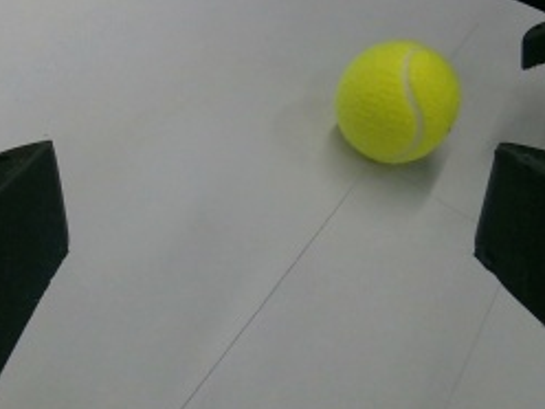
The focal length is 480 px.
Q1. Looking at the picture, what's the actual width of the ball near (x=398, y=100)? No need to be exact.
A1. 62 mm.

